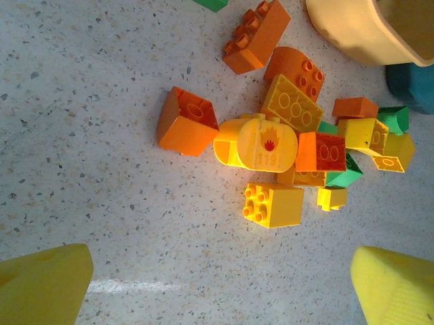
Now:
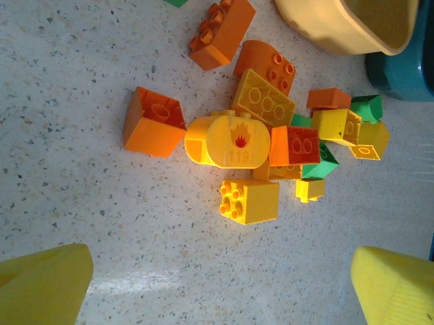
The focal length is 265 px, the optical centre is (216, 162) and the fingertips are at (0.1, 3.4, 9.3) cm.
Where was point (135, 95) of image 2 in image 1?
[171, 95]
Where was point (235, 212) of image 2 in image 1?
[259, 215]
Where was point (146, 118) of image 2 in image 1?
[182, 116]
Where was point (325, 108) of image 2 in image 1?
[351, 117]
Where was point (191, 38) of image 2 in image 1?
[226, 42]
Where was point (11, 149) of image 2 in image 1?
[54, 139]
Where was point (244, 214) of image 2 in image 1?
[268, 218]
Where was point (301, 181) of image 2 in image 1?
[324, 188]
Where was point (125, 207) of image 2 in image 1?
[153, 203]
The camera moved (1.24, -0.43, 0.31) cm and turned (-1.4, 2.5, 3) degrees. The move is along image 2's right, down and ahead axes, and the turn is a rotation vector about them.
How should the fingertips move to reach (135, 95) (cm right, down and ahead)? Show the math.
Same point in image 1: (171, 95)
Lens distortion: small
Without the rotation = (171, 95) rotated by (1.4, -2.5, -3) degrees = (155, 90)
Shift in x = 155 - 135 = 20 px
Pixels from centre = 155 - 216 = -61 px
Depth = (focal length * move right - pixels from centre * move ahead) / shift = (265 * 1.24 - (-61) * 0.31) / 20 = (328.6 - (-18.91)) / 20 = 347.51 / 20 = 17.4 cm
Right of the camera = (x - centre x) * depth / focal length = (135 - 216) * 17.4 / 265 = -5.3 cm
Down from the camera = (y - centre y) * depth / focal length = (95 - 162) * 17.4 / 265 = -4.4 cm
From the fingertips = (right, down, depth) - fingertips = (-5.3, -4.4, 17.4) - (0.1, 3.4, 9.3) = (-5.4, -7.8, 8.1) cm
Between the fingers? no
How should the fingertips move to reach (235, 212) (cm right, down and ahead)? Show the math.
Same point in image 1: (259, 215)
Lens distortion: small
Without the rotation = (259, 215) rotated by (1.4, -2.5, -3) degrees = (250, 206)
Shift in x = 250 - 235 = 15 px
Pixels from centre = 250 - 216 = 34 px
Depth = (focal length * move right - pixels from centre * move ahead) / shift = (265 * 1.24 - 34 * 0.31) / 15 = (328.6 - 10.54) / 15 = 318.06 / 15 = 21.2 cm
Right of the camera = (x - centre x) * depth / focal length = (235 - 216) * 21.2 / 265 = 1.5 cm
Down from the camera = (y - centre y) * depth / focal length = (212 - 162) * 21.2 / 265 = 4.0 cm
From the fingertips = (right, down, depth) - fingertips = (1.5, 4.0, 21.2) - (0.1, 3.4, 9.3) = (1.4, 0.6, 11.9) cm
Between the fingers? no
